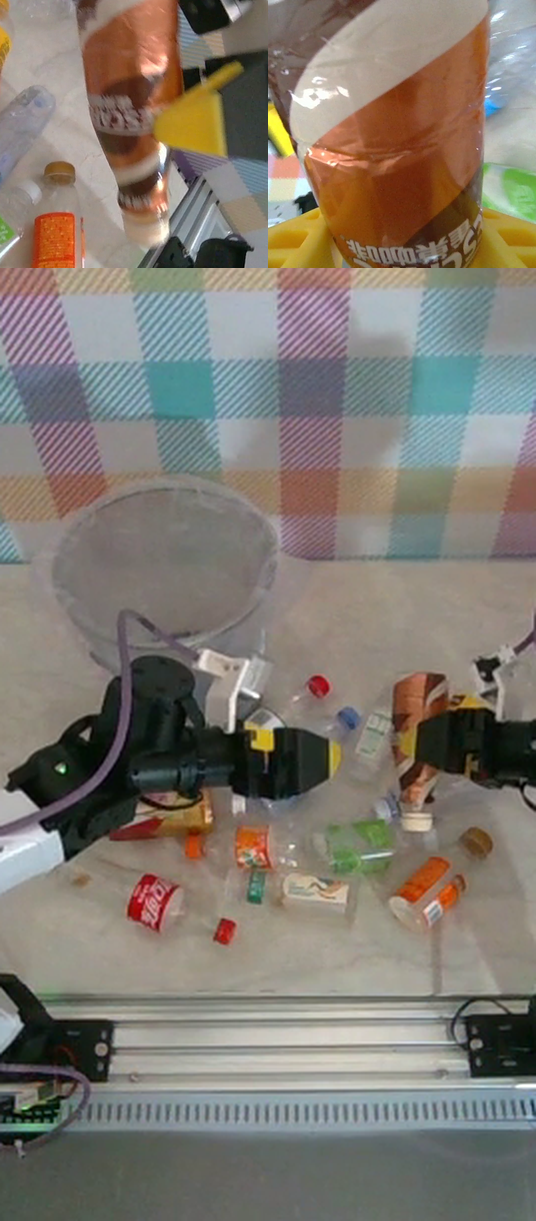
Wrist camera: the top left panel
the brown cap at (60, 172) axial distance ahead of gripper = 27.1 cm
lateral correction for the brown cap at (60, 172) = left
